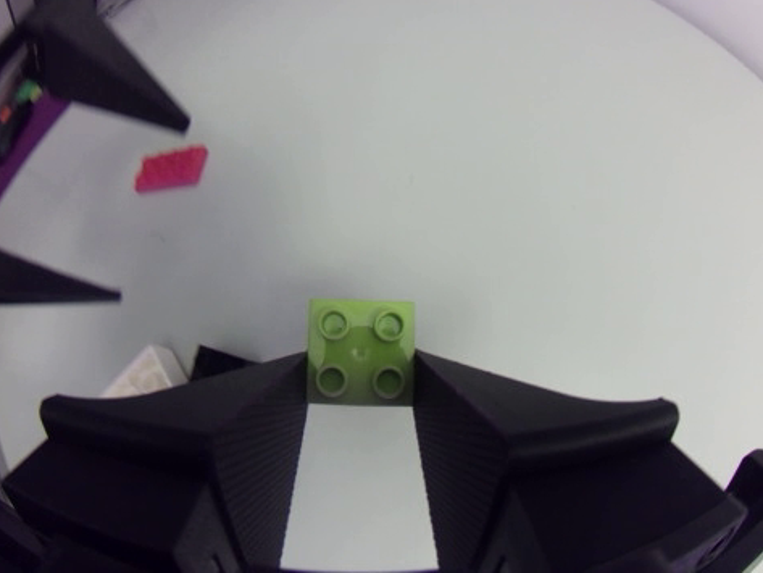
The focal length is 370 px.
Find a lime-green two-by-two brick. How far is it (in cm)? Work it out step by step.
Location: (358, 330)
Opposite edges: (309, 351), (414, 353)
Span in pixels = √((414 − 309)² + (353 − 351)²) = 105 px
Physical span ≈ 3.1 cm
Distance from the camera = focal length × physical span / span in pixels = 370 × 3.1 / 105 = 10.9 cm
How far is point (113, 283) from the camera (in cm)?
22.8
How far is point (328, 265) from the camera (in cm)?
19.9
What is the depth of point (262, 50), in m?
0.296
